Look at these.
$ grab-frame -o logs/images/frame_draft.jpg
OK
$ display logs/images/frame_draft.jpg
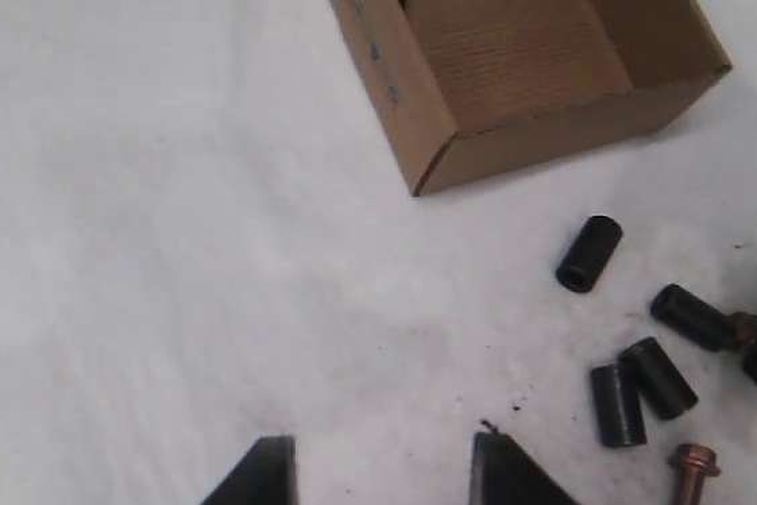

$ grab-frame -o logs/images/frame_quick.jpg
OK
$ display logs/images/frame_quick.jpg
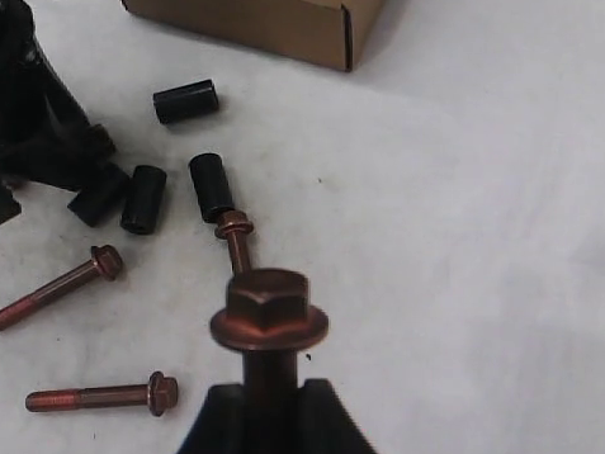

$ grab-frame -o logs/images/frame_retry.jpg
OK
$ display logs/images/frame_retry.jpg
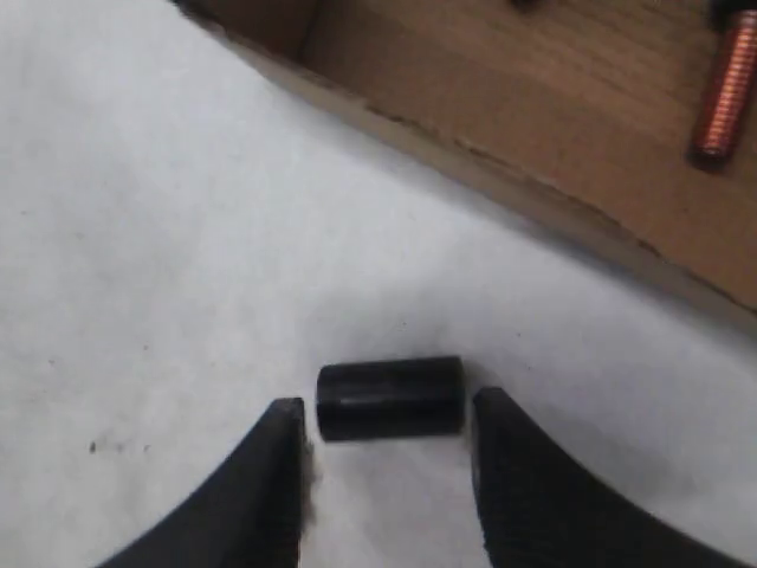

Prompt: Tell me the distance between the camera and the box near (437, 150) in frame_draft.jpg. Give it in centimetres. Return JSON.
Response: {"estimate_cm": 27.0}

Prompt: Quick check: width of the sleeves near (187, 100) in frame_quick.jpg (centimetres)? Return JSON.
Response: {"estimate_cm": 1.6}

